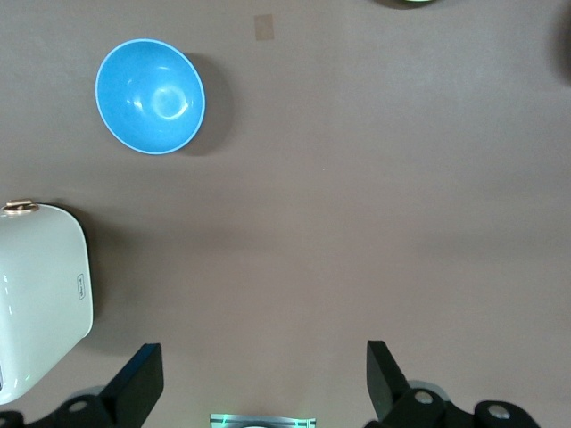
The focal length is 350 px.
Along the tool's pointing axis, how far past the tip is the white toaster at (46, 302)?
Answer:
About 26.7 cm
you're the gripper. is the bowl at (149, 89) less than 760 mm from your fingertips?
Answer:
Yep
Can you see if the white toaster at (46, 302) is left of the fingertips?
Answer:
Yep
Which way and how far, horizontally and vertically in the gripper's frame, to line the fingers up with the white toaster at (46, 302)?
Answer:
29.8 cm to the left, 7.0 cm down
